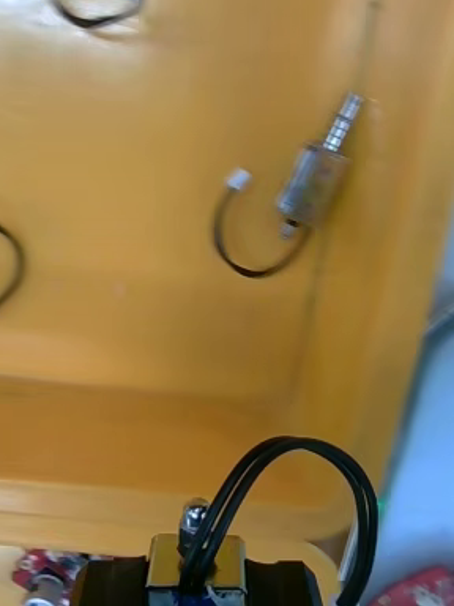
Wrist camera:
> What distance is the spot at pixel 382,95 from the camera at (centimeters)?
22.6
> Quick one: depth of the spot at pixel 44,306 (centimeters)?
26.3
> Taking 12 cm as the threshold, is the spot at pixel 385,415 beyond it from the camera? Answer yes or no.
yes
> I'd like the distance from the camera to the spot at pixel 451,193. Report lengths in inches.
7.6
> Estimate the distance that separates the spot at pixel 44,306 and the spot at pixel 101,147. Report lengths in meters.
0.072
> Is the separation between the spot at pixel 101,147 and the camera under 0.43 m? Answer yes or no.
yes
